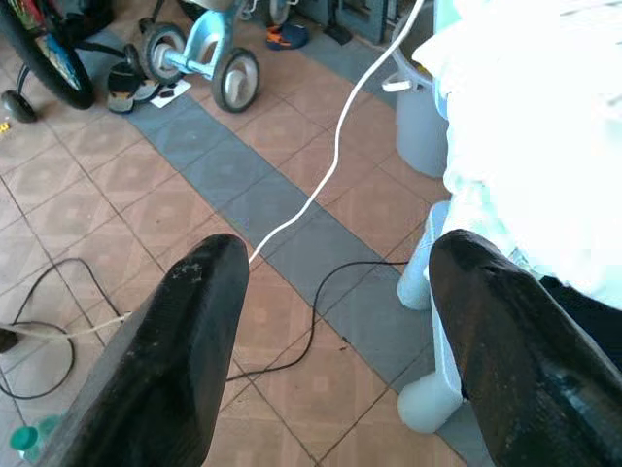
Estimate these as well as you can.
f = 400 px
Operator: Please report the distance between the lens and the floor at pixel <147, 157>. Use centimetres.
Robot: around 109.7 cm
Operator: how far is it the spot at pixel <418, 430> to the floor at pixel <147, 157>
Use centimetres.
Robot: around 95.4 cm
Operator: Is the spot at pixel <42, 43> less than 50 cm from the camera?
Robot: no
